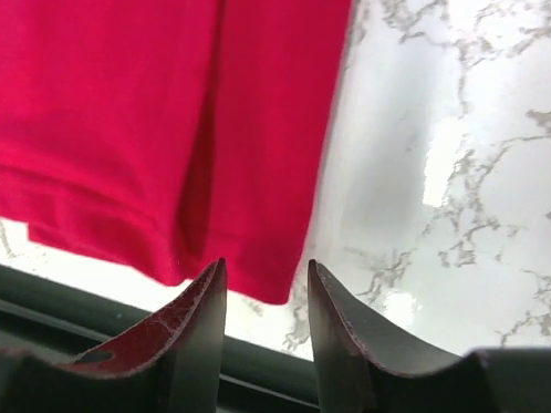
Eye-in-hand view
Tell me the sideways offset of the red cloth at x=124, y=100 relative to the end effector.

5.5 cm left

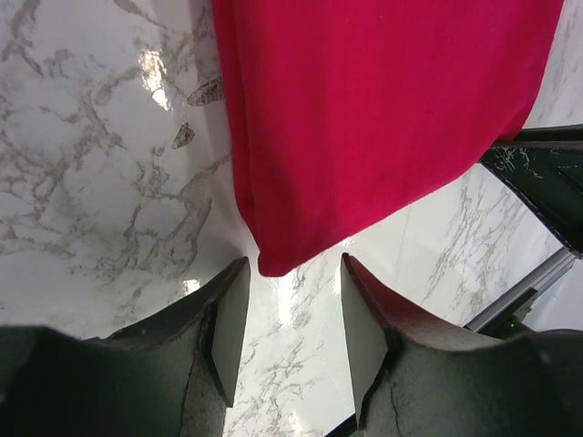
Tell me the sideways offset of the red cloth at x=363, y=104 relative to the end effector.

2.6 cm right

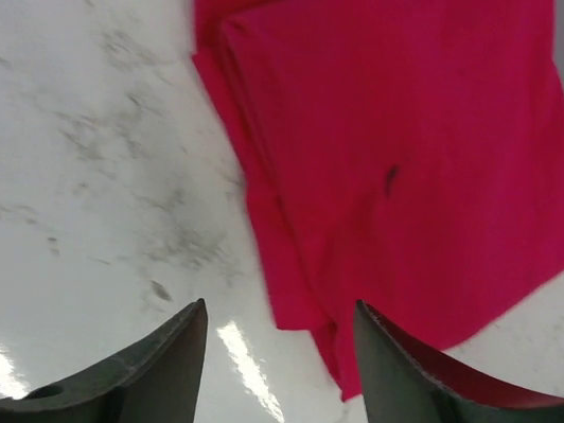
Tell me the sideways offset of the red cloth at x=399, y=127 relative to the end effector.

6.6 cm right

